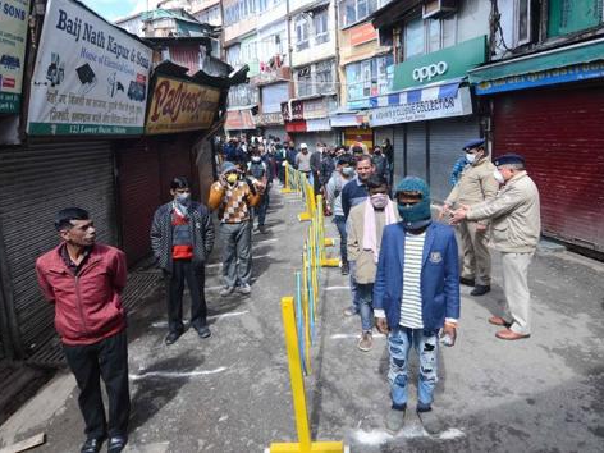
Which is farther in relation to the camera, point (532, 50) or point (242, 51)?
point (242, 51)

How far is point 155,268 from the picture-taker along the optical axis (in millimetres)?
9269

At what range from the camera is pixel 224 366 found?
4994mm

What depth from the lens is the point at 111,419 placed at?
12.2 ft

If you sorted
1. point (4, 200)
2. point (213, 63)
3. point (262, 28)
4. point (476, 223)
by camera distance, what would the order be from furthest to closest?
point (262, 28)
point (213, 63)
point (476, 223)
point (4, 200)

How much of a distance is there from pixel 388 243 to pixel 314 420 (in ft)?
5.35

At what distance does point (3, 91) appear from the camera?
445 cm

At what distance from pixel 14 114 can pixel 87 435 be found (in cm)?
330

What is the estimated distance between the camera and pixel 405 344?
3.68 meters

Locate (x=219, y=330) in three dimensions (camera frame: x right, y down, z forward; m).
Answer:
(-1.06, 1.33, 5.96)

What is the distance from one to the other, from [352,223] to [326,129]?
21216mm

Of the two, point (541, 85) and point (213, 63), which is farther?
point (213, 63)

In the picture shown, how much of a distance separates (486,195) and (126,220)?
6350mm

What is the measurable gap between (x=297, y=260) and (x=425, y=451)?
19.2ft

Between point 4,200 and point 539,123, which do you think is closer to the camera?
point 4,200

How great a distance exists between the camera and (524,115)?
1074 centimetres

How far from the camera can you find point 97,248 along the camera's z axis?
3594mm

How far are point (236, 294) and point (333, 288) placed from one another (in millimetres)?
1525

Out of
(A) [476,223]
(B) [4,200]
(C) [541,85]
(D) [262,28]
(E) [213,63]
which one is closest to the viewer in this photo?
(B) [4,200]

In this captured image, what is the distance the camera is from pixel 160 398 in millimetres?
4430

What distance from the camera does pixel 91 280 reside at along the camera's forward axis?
3439mm

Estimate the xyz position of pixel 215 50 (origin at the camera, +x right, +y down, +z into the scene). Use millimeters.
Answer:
(-7059, -14339, 38081)

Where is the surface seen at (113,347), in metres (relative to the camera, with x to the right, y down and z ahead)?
(-1.47, 0.94, 3.60)
